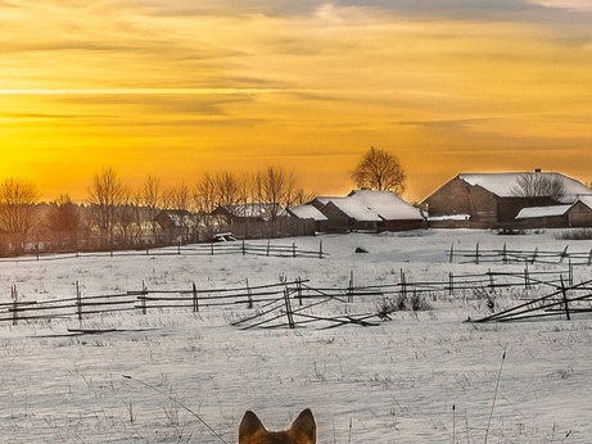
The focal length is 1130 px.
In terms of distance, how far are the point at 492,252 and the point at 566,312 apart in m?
33.4

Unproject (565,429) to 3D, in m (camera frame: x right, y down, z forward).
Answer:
(3.45, 2.67, 14.17)

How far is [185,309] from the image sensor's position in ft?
138

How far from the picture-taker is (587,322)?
3106 centimetres

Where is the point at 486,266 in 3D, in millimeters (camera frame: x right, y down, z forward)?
(9895, 2283, 58685)

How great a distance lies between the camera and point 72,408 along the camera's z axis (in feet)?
60.7

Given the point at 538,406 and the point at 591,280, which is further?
the point at 591,280

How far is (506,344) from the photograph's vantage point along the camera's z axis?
1025 inches

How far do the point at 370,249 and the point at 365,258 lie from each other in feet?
14.0

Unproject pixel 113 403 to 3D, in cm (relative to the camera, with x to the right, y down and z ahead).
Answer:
(-285, 293, 1880)

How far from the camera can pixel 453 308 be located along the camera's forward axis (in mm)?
38033

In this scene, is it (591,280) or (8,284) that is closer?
(591,280)

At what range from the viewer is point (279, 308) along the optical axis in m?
38.9

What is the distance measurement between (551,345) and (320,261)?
40.6 m

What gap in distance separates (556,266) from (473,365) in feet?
112

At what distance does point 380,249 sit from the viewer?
72901mm

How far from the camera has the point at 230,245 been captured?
79.1 meters

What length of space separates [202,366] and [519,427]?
11.2 m

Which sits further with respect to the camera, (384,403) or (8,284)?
(8,284)

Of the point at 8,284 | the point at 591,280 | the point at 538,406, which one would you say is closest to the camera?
the point at 538,406

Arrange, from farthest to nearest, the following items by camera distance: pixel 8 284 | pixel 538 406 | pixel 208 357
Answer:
1. pixel 8 284
2. pixel 208 357
3. pixel 538 406

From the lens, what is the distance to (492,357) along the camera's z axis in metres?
23.8

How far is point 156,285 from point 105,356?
86.0 feet
